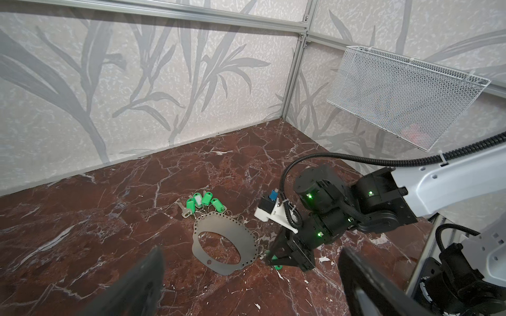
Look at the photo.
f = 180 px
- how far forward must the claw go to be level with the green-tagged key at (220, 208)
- approximately 318mm
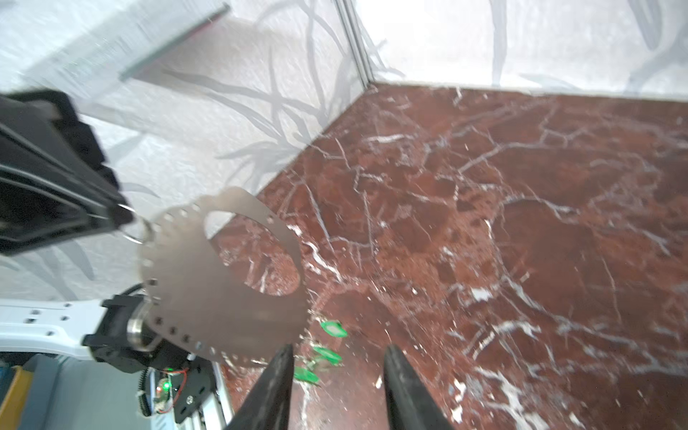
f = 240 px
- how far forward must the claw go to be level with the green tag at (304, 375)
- approximately 143mm
